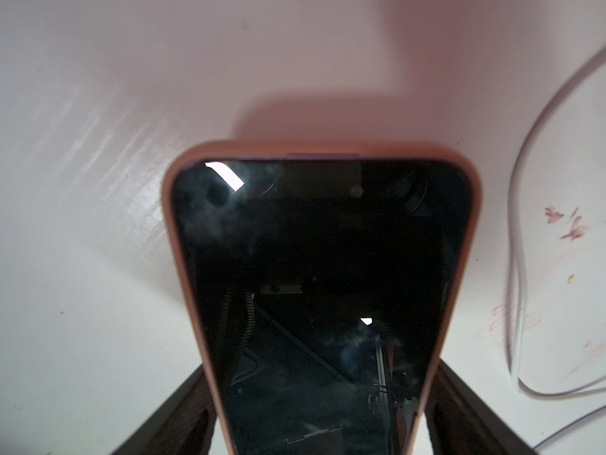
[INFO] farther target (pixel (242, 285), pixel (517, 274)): Pixel (517, 274)
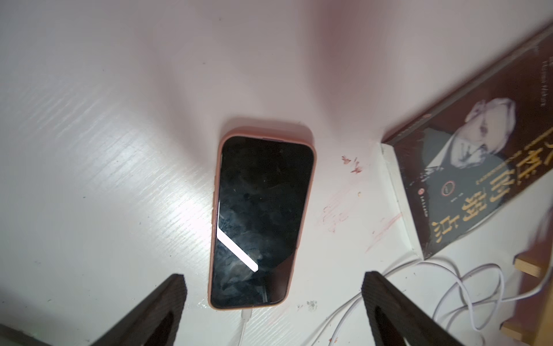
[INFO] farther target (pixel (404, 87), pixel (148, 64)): Pixel (404, 87)
